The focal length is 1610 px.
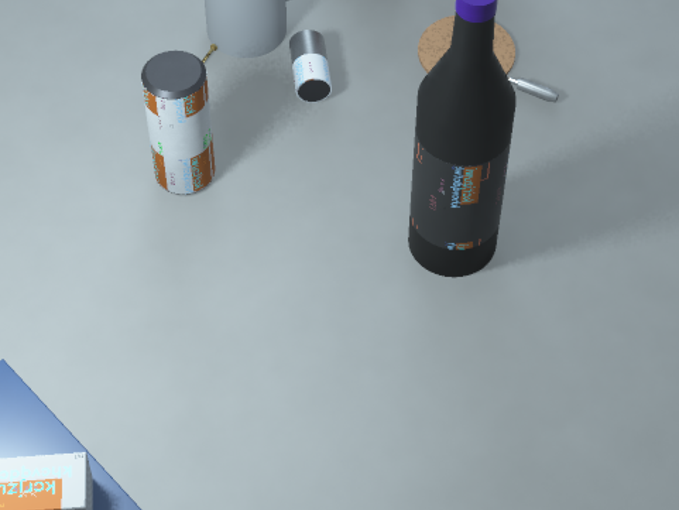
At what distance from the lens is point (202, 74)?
1317 mm

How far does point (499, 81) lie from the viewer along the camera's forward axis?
1.200 meters

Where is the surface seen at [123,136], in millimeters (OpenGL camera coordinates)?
(-193, 106, -1450)

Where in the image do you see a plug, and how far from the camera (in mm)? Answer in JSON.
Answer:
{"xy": [535, 89], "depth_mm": 1471}

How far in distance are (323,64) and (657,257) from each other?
13.69 inches

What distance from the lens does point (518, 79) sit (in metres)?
1.493

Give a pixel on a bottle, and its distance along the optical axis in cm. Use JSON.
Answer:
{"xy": [462, 143], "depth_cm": 121.8}

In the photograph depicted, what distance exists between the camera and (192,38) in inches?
59.85

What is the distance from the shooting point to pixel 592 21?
5.042ft

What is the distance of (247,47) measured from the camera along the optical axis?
4.904 feet

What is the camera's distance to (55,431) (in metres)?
1.143

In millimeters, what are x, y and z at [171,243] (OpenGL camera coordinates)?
(-143, 10, -1381)

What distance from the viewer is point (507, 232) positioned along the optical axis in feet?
4.559

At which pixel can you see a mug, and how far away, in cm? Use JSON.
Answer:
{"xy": [250, 4], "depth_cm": 145.0}

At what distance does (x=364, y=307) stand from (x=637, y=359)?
0.228 metres
